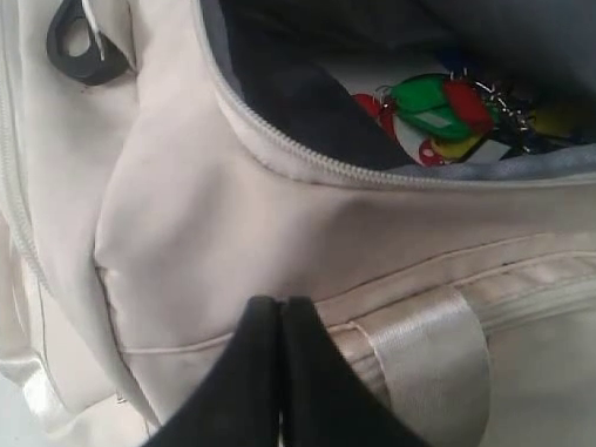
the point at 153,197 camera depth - 16.1 centimetres
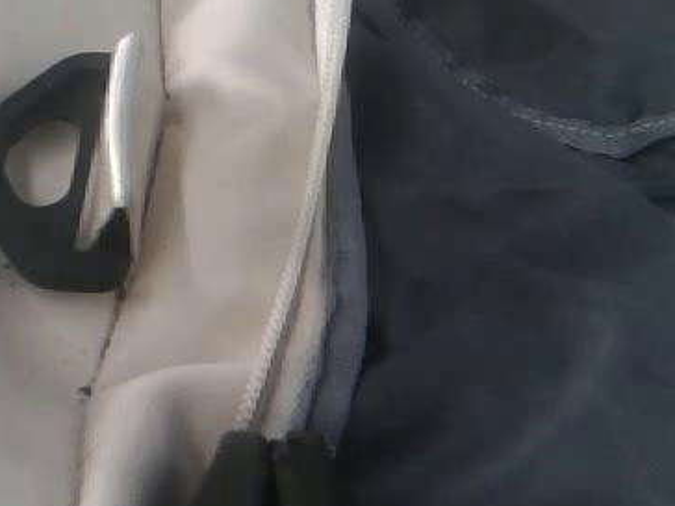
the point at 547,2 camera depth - 31.5 centimetres
